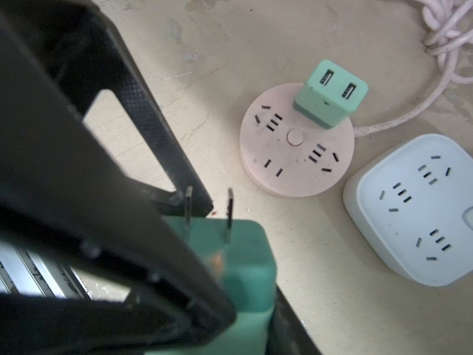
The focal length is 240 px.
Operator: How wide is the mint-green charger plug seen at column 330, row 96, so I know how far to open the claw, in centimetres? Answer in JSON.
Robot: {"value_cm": 3.9}
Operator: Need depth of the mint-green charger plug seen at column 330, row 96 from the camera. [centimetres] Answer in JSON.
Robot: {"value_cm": 17.4}
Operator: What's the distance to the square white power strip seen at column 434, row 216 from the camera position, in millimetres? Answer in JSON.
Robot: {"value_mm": 191}
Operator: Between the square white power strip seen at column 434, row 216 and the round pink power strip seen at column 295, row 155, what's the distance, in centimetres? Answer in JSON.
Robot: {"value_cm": 11.4}
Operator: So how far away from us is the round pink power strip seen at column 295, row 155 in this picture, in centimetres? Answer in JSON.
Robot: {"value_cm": 21.4}
